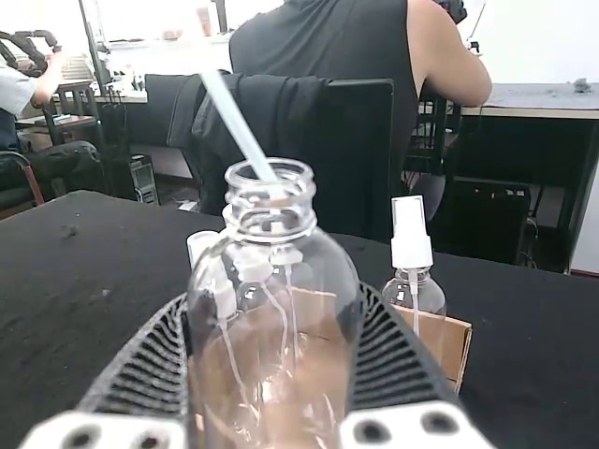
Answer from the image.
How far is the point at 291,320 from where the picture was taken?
Approximately 10.4cm
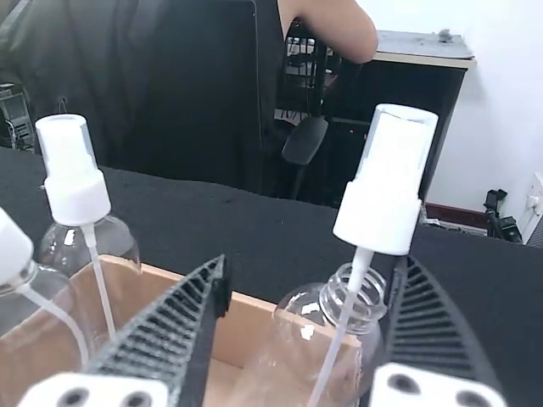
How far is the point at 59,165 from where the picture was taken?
Approximately 15.0cm
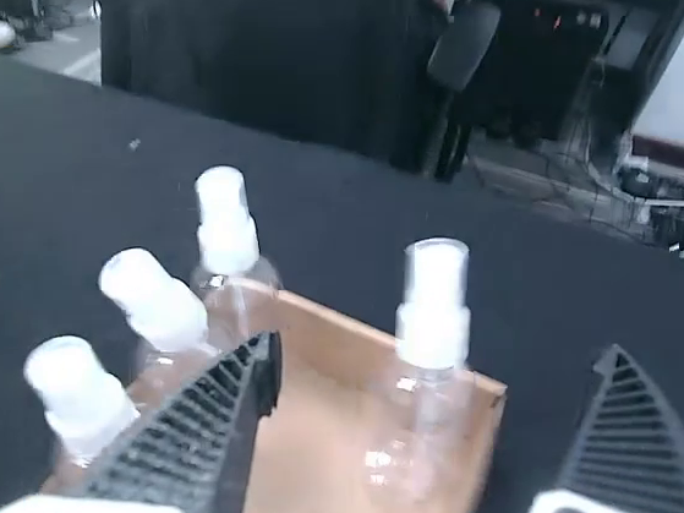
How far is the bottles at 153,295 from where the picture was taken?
Approximately 19.0cm
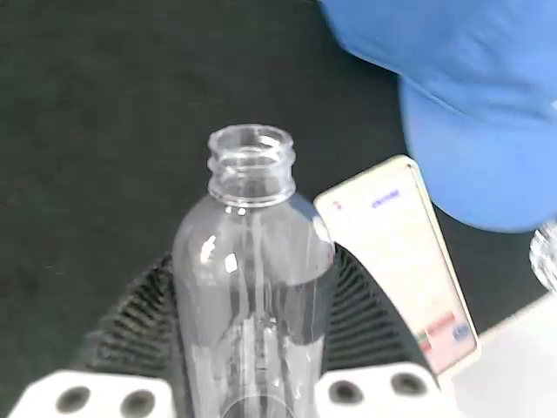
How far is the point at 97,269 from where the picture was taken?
Approximately 22.0cm
